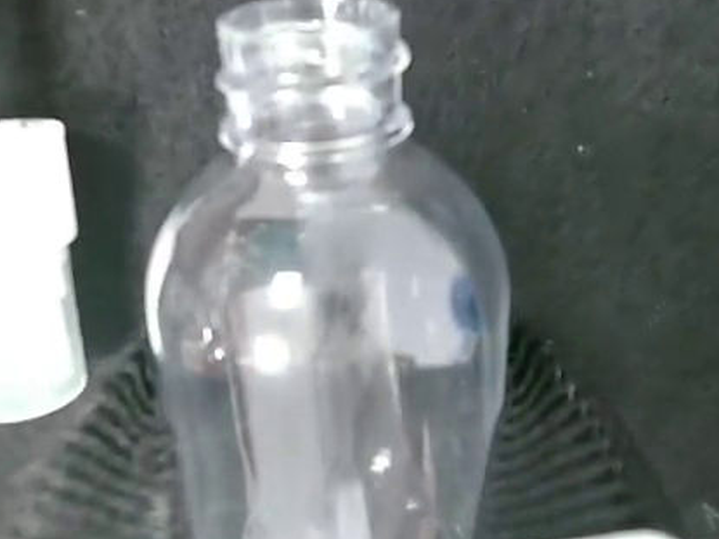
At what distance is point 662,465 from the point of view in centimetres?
14.0

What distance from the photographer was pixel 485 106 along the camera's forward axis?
0.12 m

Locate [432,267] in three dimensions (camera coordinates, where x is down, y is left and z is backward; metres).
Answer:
(0.000, -0.010, -0.105)

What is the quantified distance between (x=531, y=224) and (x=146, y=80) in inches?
2.49

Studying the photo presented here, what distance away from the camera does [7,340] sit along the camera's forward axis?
0.11 metres

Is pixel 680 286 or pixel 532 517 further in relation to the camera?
pixel 680 286

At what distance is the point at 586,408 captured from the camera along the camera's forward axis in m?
0.10

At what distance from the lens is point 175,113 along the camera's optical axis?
11.8 cm

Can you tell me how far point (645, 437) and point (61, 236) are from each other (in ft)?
0.33

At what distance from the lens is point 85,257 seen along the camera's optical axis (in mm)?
125

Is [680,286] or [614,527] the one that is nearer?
[614,527]

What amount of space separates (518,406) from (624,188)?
0.04 metres

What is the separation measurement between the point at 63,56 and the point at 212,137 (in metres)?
0.02

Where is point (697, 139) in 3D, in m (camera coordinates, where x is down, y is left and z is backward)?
(-0.020, -0.052, -0.120)

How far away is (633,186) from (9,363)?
0.10m

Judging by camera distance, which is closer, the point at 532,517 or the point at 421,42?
the point at 532,517

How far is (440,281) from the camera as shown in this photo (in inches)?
4.14

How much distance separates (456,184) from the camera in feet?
0.39

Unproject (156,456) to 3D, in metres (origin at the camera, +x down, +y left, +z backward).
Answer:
(0.023, 0.025, -0.099)

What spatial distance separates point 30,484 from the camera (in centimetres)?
9.1

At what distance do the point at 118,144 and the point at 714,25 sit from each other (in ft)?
0.30
